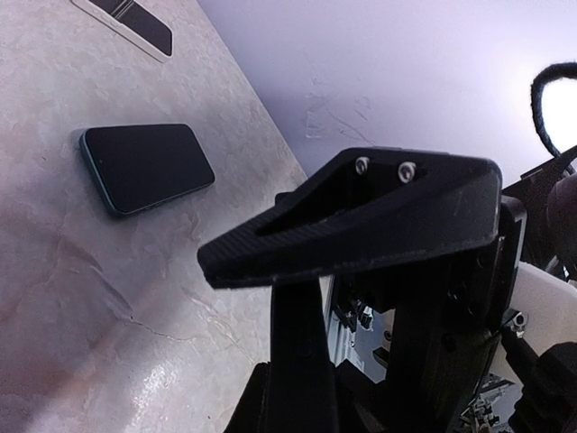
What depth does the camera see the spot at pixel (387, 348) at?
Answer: around 14.5cm
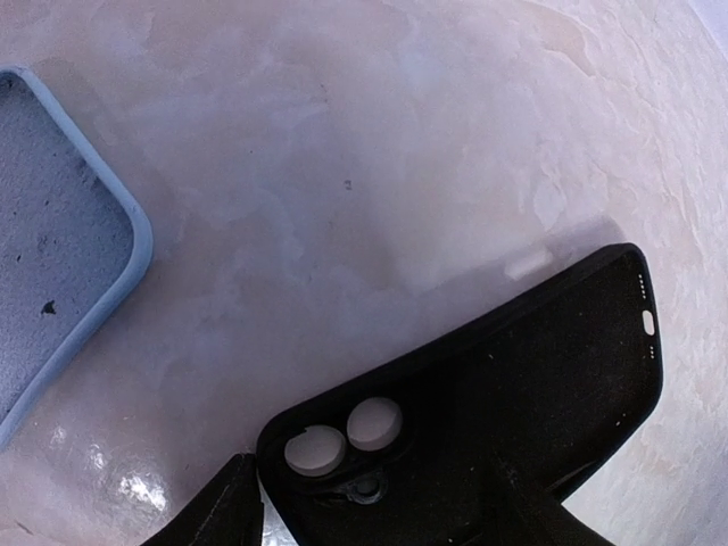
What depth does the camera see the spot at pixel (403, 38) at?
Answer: around 11.3cm
